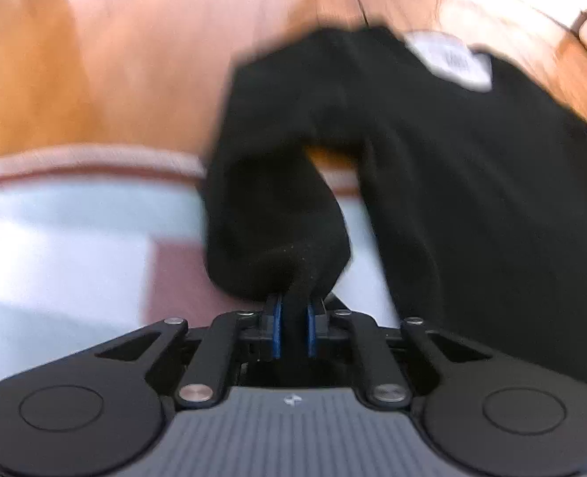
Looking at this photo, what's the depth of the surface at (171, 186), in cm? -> 20.5
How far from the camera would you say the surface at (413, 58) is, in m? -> 0.303
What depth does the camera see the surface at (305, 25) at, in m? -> 0.325
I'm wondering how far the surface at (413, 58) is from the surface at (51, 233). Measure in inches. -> 14.5
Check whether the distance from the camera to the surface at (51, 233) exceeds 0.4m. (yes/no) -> No.
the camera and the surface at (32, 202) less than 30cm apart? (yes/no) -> Yes.
